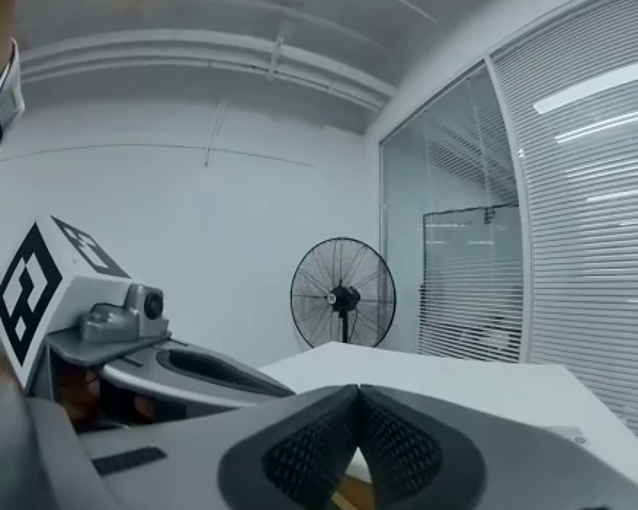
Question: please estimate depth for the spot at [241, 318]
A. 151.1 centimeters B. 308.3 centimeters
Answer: A

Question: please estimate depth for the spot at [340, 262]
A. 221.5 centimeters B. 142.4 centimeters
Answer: B

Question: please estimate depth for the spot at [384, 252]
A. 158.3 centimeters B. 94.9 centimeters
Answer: A

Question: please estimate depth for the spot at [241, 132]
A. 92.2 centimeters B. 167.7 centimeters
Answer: B

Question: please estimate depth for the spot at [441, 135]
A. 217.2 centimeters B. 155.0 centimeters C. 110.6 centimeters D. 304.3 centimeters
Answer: C

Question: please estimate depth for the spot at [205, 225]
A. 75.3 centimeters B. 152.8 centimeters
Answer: B

